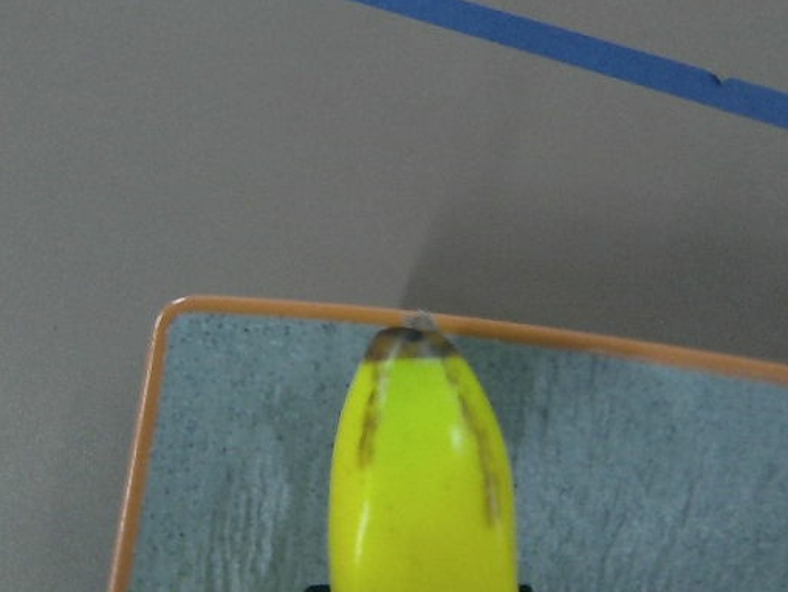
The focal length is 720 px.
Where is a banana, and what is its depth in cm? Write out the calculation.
Pixel: (421, 519)
Opposite edges: (332, 463), (508, 463)
Apparent size = 508 - 332 = 176 px
True size ≈ 3.6 cm
Depth = focal length · true size / apparent size = 720 · 3.6 / 176 = 14.7 cm
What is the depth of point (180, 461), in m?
0.172
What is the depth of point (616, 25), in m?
0.220
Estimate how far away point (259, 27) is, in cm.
23.8
